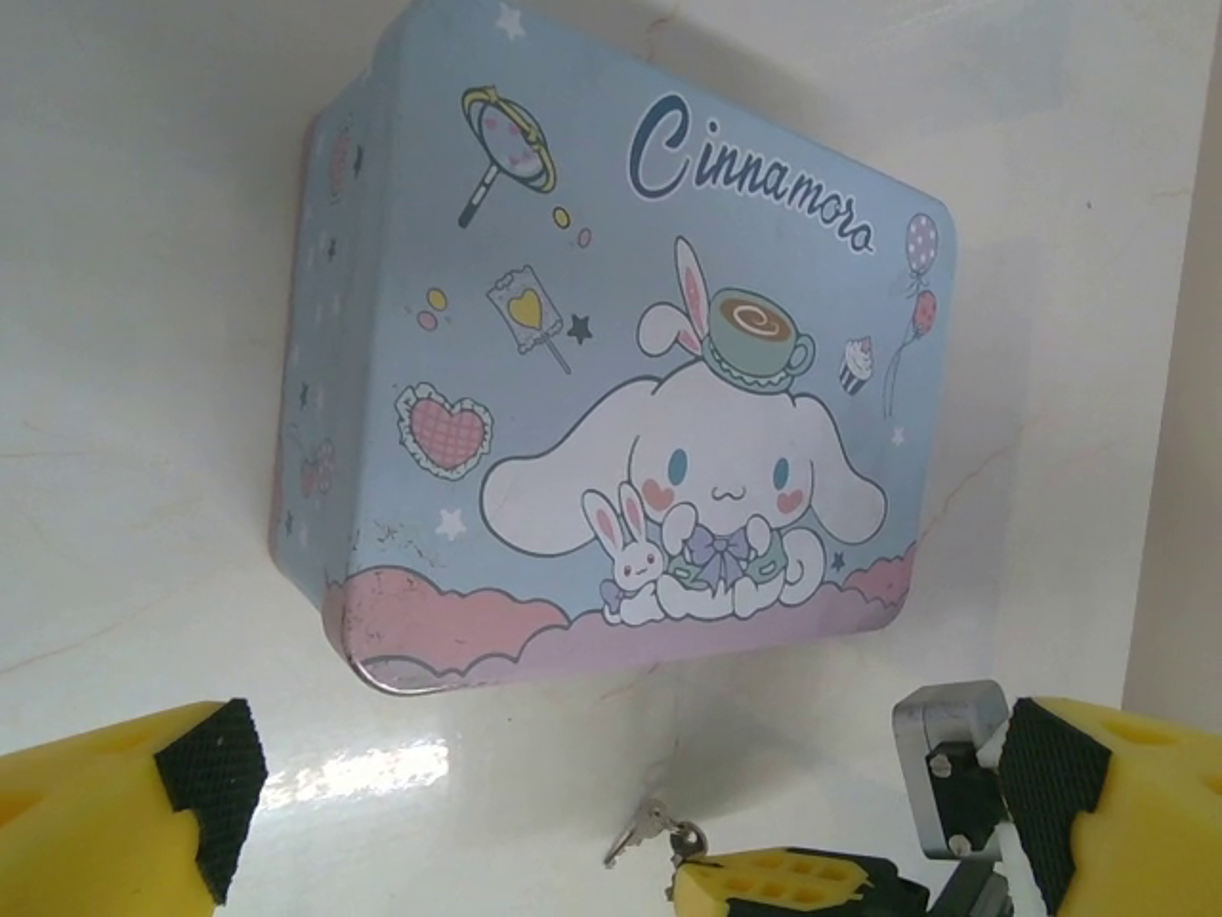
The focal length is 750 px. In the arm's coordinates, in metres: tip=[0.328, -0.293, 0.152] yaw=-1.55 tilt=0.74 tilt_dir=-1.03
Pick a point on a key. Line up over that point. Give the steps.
Key: pixel (640, 833)
Where the gripper would land: (429, 620)
Gap right in the image ≈ 0.111 m
Gap up in the image ≈ -0.125 m
Image right, in the arm's axes = (cos(yaw), sin(yaw)) = (cos(-1.55), sin(-1.55)) = (0.021, -1.000)
Image up, in the arm's axes = (-sin(yaw), cos(yaw)) = (1.000, 0.021)
Move = gap right × image right + gap up × image up = 0.111 × (0.021, -1.000) + (-0.125) × (1.000, 0.021) = (-0.123, -0.114) m
New position = tip + move = (0.328, -0.293) + (-0.123, -0.114) = (0.205, -0.407) m
Distance to move = √((-0.123)² + (-0.114)²) = 0.168 m
Already lined up (within 0.02 m)? 0.168 ≥ 0.02, so no
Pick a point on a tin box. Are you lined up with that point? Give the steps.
Tin box: pixel (631, 363)
Where the gripper would land: (429, 620)
Gap right in the image ≈ 0.046 m
Gap up in the image ≈ 0.047 m
Image right, in the arm's axes = (cos(yaw), sin(yaw)) = (cos(-1.55), sin(-1.55)) = (0.021, -1.000)
Image up, in the arm's axes = (-sin(yaw), cos(yaw)) = (1.000, 0.021)
Move = gap right × image right + gap up × image up = 0.046 × (0.021, -1.000) + 0.047 × (1.000, 0.021) = (0.048, -0.045) m
New position = tip + move = (0.328, -0.293) + (0.048, -0.045) = (0.376, -0.338) m
Distance to move = √(0.048² + (-0.045)²) = 0.066 m
Lined up (within 0.02 m)? 0.066 ≥ 0.02, so no
